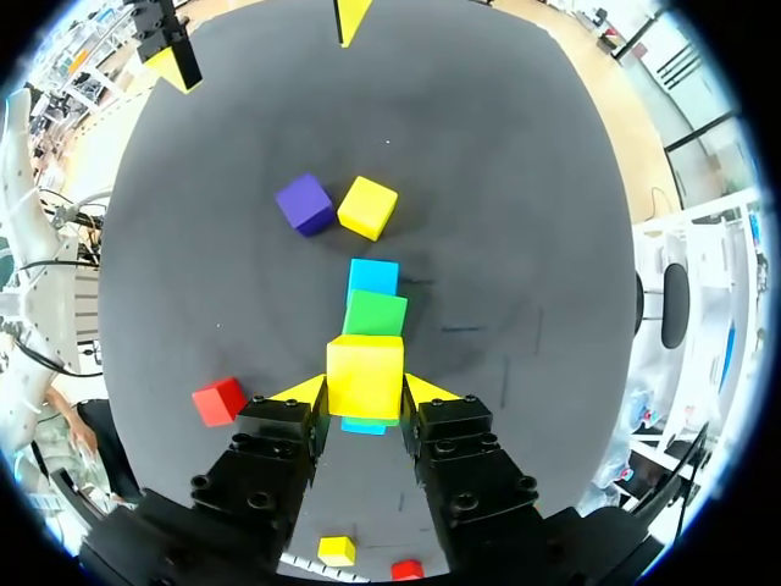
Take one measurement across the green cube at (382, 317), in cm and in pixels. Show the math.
Real span ~ 2.9 cm
Endpoints: (347, 311), (403, 321)
Span in pixels = sqrt((403 - 347)**2 + (321 - 311)**2) = 57 px
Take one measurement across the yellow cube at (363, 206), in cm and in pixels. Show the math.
Real span ~ 3.2 cm
Endpoints: (345, 197), (389, 219)
Span in pixels = sqrt((389 - 345)**2 + (219 - 197)**2) = 49 px
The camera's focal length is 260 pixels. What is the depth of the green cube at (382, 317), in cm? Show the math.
Depth = focal length * real span / span in pixels = 260 * 2.9 / 57 = 13.2 cm
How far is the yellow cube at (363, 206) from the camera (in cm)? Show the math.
Depth = focal length * real span / span in pixels = 260 * 3.2 / 49 = 17.0 cm
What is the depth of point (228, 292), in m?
0.186
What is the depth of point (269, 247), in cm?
18.8
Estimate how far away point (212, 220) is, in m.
0.188
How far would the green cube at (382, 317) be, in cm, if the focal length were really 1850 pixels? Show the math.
Depth = focal length * real span / span in pixels = 1850 * 2.9 / 57 = 94.1 cm
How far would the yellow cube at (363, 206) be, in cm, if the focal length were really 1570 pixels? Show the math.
Depth = focal length * real span / span in pixels = 1570 * 3.2 / 49 = 102.5 cm
